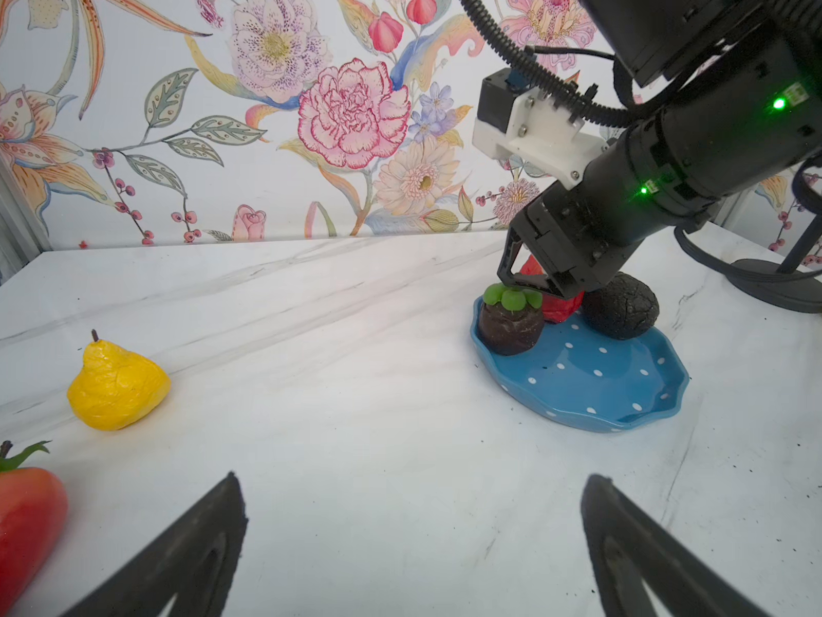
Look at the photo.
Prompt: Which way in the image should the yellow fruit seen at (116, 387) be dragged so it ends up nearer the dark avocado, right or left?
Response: right

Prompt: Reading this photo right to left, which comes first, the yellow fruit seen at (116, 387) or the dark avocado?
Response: the dark avocado

